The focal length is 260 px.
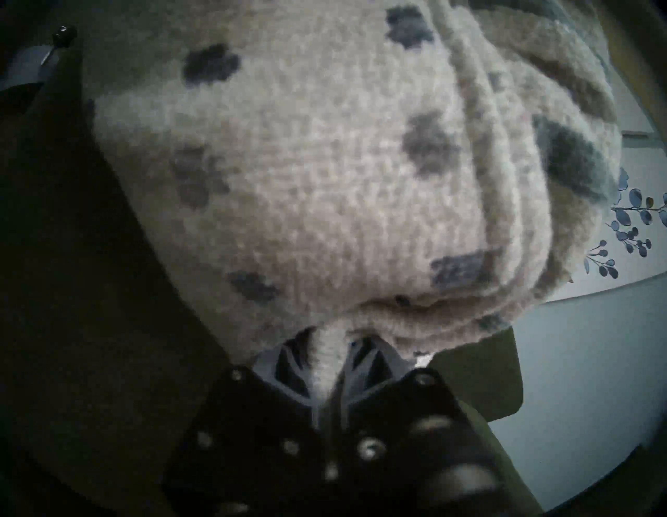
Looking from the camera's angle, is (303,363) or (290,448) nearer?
(290,448)

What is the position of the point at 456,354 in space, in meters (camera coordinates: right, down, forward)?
(0.291, 0.223, 0.551)

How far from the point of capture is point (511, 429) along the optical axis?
0.785 m

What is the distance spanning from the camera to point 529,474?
70.3 centimetres

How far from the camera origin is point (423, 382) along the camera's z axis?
0.237ft

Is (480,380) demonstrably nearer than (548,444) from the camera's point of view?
Yes

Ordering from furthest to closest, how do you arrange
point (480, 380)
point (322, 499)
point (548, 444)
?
point (548, 444) > point (480, 380) > point (322, 499)

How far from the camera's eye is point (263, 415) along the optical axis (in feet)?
0.205

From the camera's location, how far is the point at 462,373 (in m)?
0.547

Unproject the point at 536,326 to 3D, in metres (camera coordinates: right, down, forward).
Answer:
(0.774, 0.262, 0.841)

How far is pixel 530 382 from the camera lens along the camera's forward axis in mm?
804

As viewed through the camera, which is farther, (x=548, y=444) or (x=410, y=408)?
(x=548, y=444)

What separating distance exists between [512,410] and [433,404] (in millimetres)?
756

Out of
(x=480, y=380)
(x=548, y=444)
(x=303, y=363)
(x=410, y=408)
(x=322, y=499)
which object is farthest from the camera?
(x=548, y=444)

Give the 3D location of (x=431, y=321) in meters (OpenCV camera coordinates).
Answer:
(0.040, 0.025, 0.096)

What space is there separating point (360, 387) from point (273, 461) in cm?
3.8

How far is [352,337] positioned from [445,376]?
1.851 ft

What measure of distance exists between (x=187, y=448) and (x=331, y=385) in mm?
48

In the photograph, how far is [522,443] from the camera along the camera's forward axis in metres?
0.754

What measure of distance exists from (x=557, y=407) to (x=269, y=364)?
3.982 feet

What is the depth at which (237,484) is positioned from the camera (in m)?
0.044

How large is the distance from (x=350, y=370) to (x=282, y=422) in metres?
0.032

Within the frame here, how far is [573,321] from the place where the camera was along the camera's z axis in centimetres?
79.2
